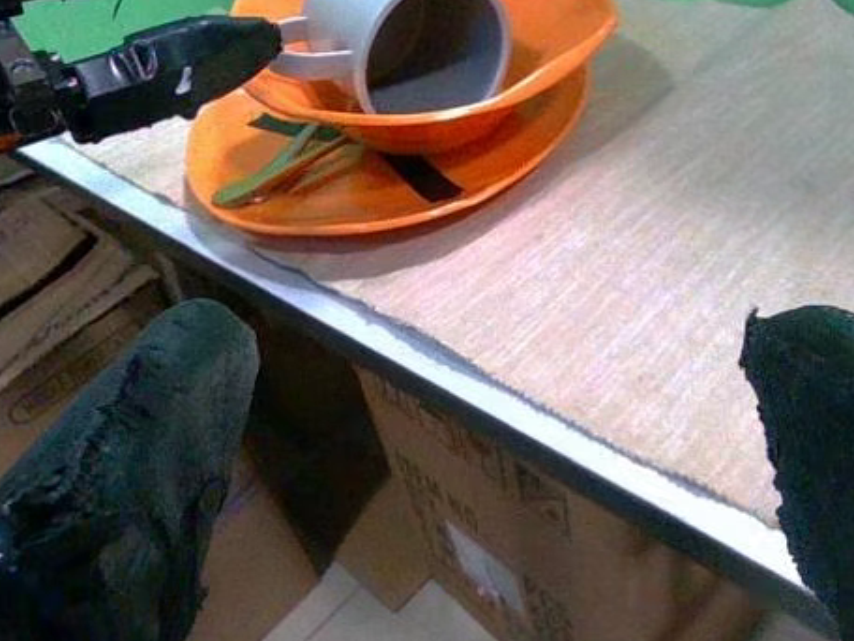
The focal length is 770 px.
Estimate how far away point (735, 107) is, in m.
0.361
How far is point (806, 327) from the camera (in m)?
0.089
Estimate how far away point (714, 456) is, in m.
0.217
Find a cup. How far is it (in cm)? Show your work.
Location: (409, 34)
Opposite edges: (306, 4), (504, 71)
Size in the image = √((504 − 306)² + (71 − 4)²) = 209 px
Physical size ≈ 10.1 cm
Depth = focal length × physical size / size in the image = 770 × 10.1 / 209 = 37.2 cm
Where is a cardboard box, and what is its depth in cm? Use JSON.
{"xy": [622, 625], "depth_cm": 55.7}
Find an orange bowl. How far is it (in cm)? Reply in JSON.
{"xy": [559, 12], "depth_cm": 37.7}
